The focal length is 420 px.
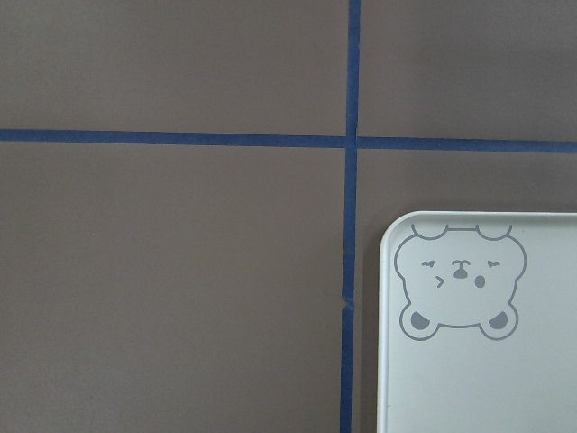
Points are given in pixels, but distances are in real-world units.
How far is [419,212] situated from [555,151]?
5.20 inches

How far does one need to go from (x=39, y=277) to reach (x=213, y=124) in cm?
19.3

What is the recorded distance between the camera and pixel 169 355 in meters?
0.353

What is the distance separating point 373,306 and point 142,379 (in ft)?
0.670

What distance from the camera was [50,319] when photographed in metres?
0.350

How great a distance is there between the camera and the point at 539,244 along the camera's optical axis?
0.357m

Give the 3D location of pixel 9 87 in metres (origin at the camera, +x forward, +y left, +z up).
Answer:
(0.344, 0.231, 0.108)

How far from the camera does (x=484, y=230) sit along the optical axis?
0.356 metres

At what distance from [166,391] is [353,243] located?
202 mm

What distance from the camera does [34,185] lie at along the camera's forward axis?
34.7cm

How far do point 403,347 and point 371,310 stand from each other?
0.135ft

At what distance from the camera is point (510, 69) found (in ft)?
1.162

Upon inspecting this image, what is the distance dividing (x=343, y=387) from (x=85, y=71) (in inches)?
13.43

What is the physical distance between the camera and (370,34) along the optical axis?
351 millimetres

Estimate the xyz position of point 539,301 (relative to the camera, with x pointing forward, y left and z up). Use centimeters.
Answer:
(35.9, -21.5, -7.1)

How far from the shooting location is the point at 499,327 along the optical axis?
35.8cm

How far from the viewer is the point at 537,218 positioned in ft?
1.163

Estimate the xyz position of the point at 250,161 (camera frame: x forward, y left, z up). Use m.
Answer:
(0.351, 0.032, 0.048)
